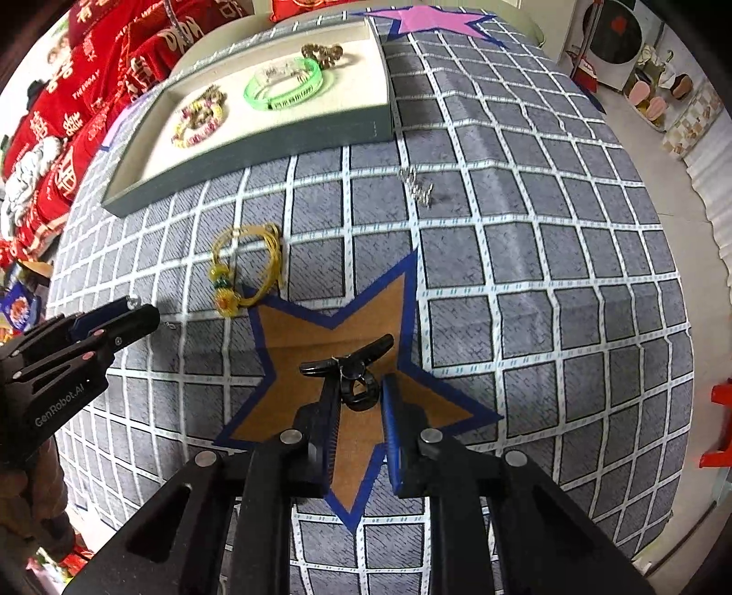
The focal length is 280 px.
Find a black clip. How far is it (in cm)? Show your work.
Location: (352, 366)
Edges: (346, 355), (366, 409)
Size in the image = sqrt((366 - 346)^2 + (409 - 355)^2) = 58 px
Physical size ≈ 2.5 cm
Depth = focal length * physical size / size in the image = 280 * 2.5 / 58 = 12.1 cm
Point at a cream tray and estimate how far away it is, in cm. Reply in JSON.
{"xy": [349, 110], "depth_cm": 14.1}
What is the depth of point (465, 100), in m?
0.17
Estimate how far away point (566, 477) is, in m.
0.11
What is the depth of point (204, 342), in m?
0.16
